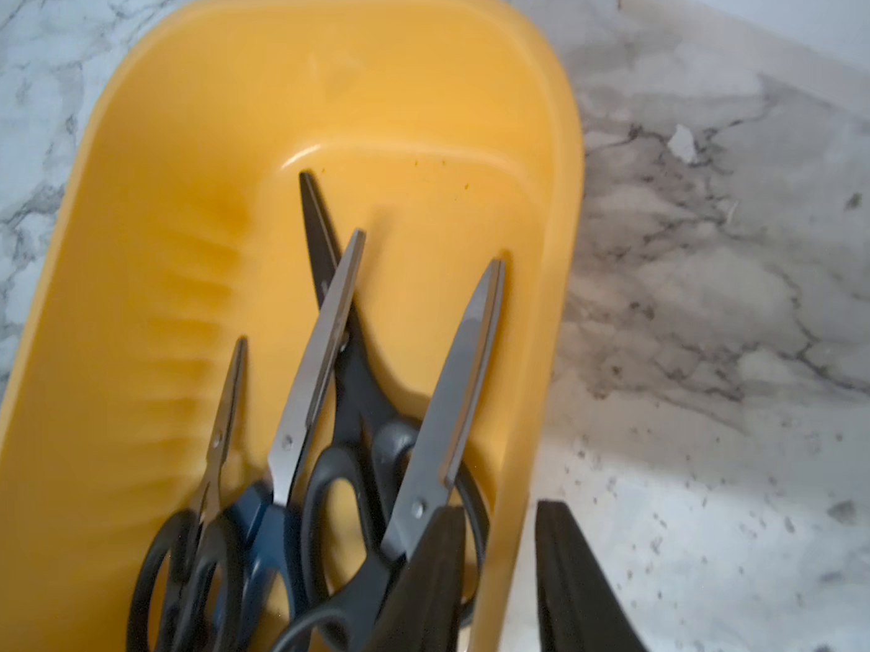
### With x increasing rightward, is the step dx from the smaller dark-handled scissors at (197, 538) to the image centre positive?
yes

### Scanning the photo from its right edge to its left, does the centre come before or after the smaller dark-handled scissors at (197, 538)?
before

